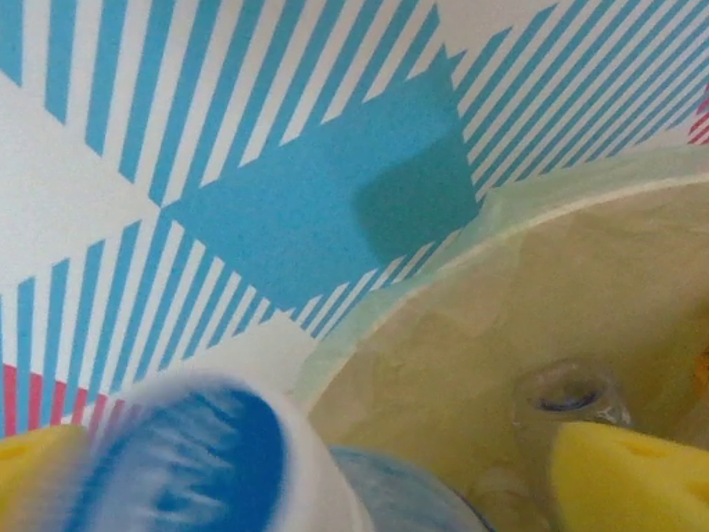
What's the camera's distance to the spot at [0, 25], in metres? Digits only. 0.092
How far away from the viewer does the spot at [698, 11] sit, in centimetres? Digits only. 15.6
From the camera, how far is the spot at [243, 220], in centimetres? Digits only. 16.4
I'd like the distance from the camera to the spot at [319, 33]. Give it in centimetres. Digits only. 11.8
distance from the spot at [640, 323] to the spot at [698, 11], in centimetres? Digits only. 10.3
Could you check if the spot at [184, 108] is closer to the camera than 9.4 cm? no
